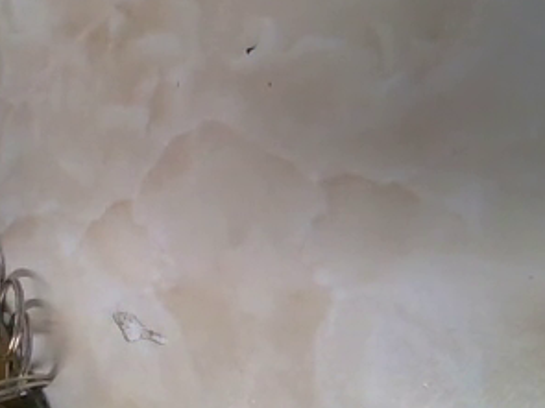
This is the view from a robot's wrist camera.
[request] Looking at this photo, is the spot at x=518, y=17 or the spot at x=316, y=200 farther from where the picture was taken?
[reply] the spot at x=316, y=200
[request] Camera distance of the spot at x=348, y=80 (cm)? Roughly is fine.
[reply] 13 centimeters
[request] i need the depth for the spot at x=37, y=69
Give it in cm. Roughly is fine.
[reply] 18 centimeters
